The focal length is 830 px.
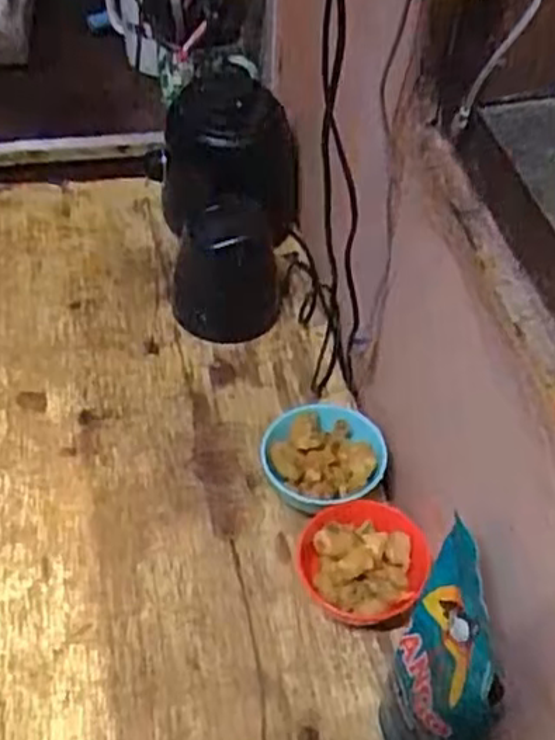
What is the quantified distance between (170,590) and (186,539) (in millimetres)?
55

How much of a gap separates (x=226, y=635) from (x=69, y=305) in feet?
1.423

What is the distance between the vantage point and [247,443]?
32.09 inches

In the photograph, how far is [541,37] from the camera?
0.498 meters

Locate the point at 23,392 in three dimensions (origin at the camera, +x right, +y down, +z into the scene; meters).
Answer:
(-0.252, 0.024, 0.843)

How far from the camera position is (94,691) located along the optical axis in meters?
0.646

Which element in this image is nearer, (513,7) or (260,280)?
(513,7)

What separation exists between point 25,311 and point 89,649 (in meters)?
0.412

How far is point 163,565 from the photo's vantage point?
723mm

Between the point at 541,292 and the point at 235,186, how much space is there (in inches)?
21.54

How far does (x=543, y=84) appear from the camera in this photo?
1.761ft

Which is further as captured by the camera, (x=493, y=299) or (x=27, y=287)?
(x=27, y=287)

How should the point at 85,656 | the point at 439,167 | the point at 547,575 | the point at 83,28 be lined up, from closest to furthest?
the point at 547,575
the point at 439,167
the point at 85,656
the point at 83,28

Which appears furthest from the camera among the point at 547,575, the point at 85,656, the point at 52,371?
the point at 52,371

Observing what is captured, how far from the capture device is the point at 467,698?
1.640 feet

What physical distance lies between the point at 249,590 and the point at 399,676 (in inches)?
6.89

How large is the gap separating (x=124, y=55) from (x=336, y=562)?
0.857 m

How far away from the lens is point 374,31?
0.556 metres

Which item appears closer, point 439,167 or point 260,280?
point 439,167

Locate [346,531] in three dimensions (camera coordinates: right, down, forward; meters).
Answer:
(0.060, 0.141, 0.714)

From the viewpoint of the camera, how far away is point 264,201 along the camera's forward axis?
3.207 feet

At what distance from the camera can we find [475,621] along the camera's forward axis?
0.499m

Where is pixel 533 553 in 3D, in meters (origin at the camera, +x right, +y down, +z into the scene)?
(0.158, 0.114, 0.498)
